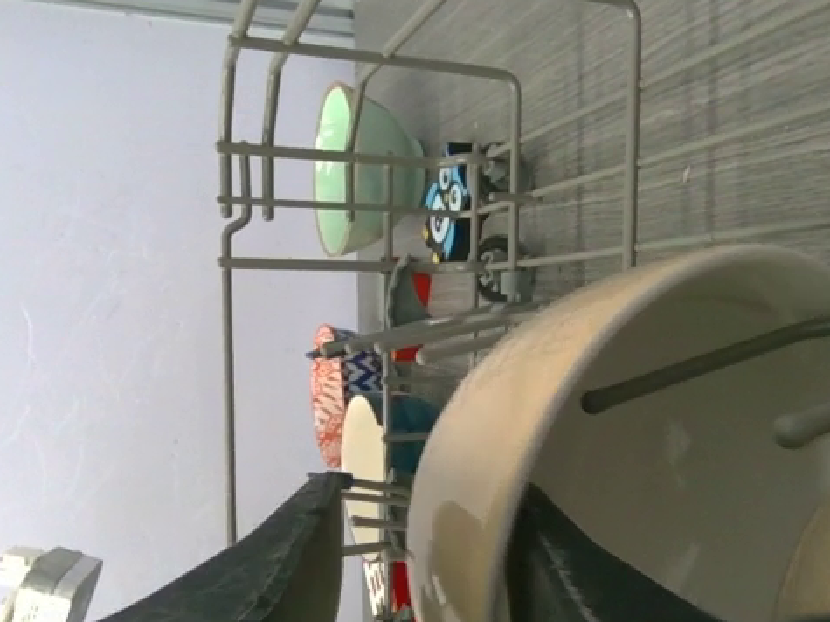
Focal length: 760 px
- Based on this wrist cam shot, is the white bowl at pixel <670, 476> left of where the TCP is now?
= no
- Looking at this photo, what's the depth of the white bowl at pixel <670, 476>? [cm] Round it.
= 19
